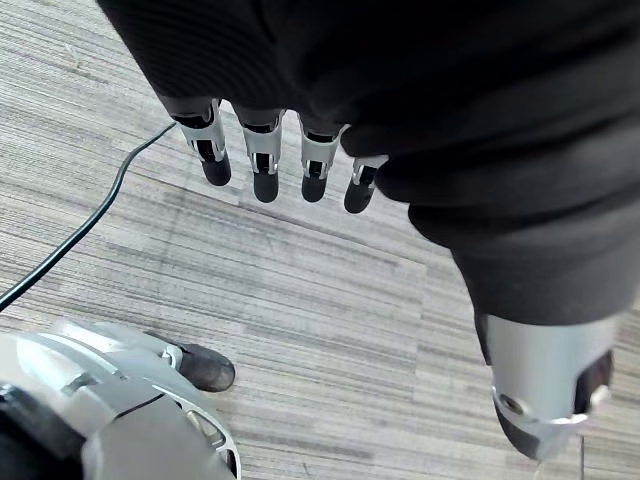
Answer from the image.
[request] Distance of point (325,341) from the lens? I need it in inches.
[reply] 24.4in
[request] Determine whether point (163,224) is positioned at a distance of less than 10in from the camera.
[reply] Nope
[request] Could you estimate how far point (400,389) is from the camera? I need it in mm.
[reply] 641mm
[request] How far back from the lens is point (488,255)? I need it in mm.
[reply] 61mm
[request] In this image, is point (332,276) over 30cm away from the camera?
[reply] Yep
